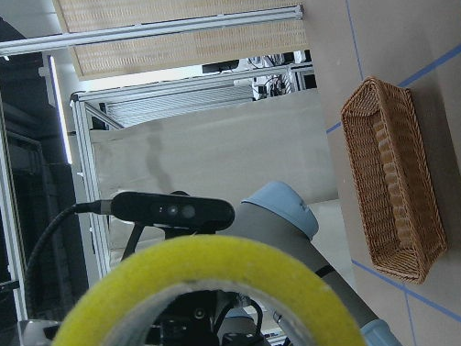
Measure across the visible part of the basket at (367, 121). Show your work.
Physical size ~ 34.0 cm
Edges: (367, 79), (416, 282)
Size in pixels = sqrt((416 - 367)**2 + (282 - 79)**2) = 209 px
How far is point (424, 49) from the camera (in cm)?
65.1
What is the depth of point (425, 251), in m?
0.667
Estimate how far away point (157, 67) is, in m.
1.742
